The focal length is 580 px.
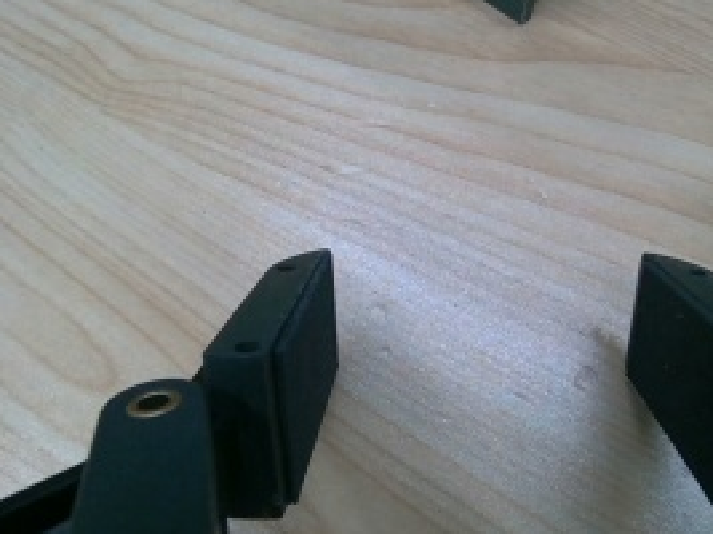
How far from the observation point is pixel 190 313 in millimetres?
118

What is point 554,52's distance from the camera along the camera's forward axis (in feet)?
0.474

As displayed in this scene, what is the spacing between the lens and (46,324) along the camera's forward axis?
0.121m

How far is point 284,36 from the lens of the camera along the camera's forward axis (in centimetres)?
15.7

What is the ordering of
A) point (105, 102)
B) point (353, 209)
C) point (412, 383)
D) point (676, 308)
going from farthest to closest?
point (105, 102)
point (353, 209)
point (412, 383)
point (676, 308)

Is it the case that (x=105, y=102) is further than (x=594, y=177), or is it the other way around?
(x=105, y=102)

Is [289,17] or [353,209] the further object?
[289,17]

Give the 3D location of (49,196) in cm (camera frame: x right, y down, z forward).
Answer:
(-6.7, -1.5, 13.8)

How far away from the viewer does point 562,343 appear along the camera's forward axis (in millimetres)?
106

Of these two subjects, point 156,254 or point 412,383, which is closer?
point 412,383

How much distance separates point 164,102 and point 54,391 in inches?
2.84

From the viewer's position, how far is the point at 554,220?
11.9cm

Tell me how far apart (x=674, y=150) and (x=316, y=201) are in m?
0.082

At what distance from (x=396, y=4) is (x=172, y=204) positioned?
0.082 m

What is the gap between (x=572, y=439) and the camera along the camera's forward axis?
9.7cm

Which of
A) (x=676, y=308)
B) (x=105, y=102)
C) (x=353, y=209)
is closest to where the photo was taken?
(x=676, y=308)

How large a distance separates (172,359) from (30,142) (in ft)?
0.228

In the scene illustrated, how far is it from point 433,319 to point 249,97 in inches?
2.92

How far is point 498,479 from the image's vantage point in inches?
3.76

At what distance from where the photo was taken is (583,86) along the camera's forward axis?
0.450ft

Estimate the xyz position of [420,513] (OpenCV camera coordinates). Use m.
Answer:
(0.011, 0.041, 0.095)

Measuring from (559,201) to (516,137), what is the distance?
0.020 m

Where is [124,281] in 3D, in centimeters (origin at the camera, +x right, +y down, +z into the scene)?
(-4.6, 0.3, 12.4)
